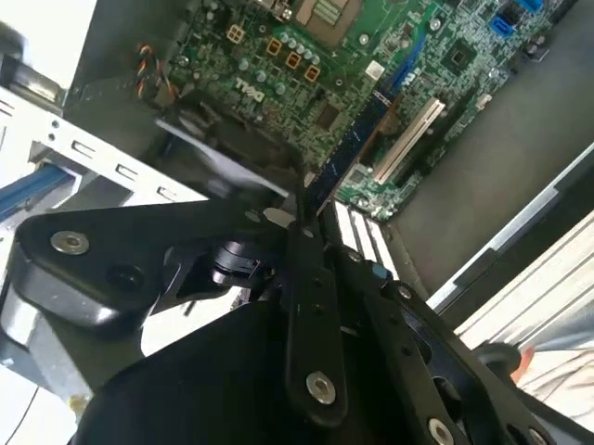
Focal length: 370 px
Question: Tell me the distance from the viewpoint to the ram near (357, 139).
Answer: About 0.14 m from the camera.

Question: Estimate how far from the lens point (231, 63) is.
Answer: 0.30 m from the camera.

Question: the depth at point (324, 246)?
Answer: It's about 0.13 m away.

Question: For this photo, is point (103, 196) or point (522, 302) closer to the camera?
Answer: It looks like point (103, 196) is nearer.

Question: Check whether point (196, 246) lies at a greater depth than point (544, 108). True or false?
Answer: false

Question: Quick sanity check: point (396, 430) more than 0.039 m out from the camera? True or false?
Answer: true

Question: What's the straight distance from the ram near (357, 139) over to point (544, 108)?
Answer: About 0.20 m, straight-line.

